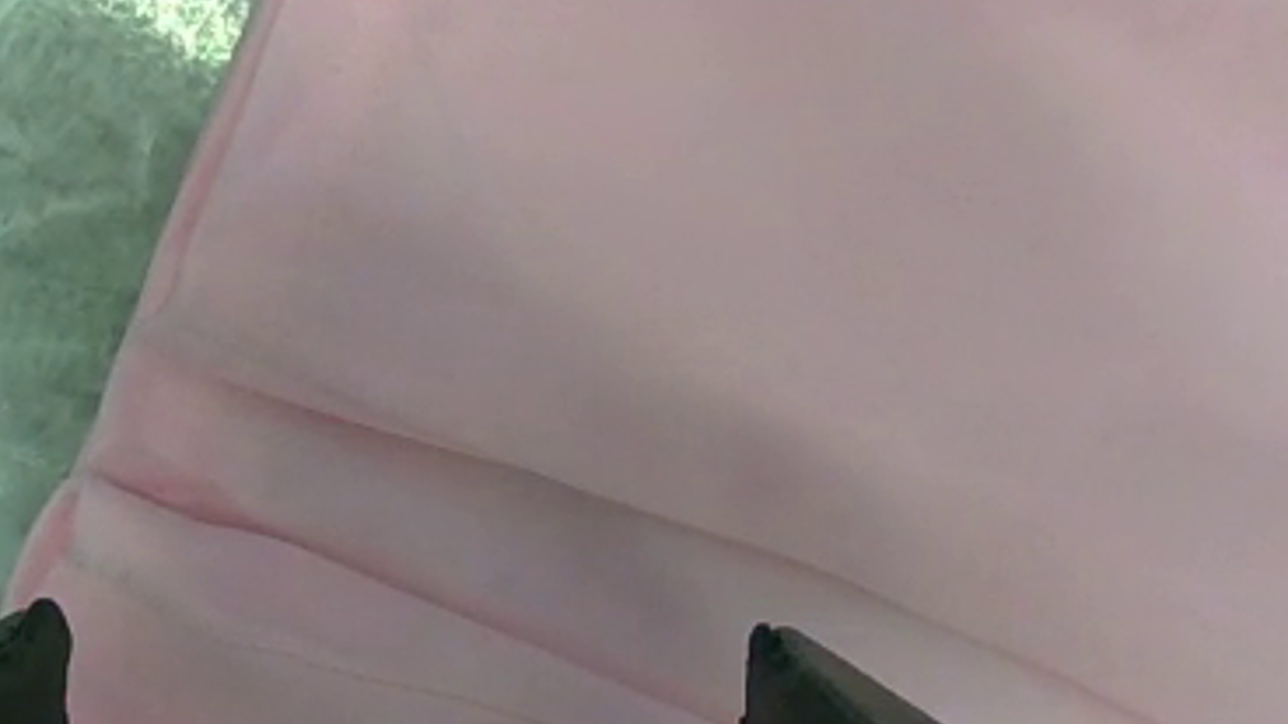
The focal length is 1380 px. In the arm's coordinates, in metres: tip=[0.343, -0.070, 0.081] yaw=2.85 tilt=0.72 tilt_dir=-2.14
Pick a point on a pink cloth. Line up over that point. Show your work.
Pink cloth: pixel (792, 173)
Where the gripper would land: (321, 515)
Offset right in the picture ≈ 0.075 m
Offset up in the picture ≈ 0.054 m
Picture right, in the arm's axes = (cos(yaw), sin(yaw)) = (cos(2.85), sin(2.85)) = (-0.958, 0.287)
Picture up, in the arm's axes = (-sin(yaw), cos(yaw)) = (-0.287, -0.958)
Move = offset right * picture right + offset up * picture up = 0.075 * (-0.958, 0.287) + 0.054 * (-0.287, -0.958) = (-0.087, -0.030) m
Target = tip + move = (0.343, -0.070) + (-0.087, -0.030) = (0.256, -0.100) m
Length of the move = sqrt((-0.087)^2 + (-0.030)^2) = 0.092 m
Lined up before the move (within 0.02 m)? 0.092 >= 0.02, so no
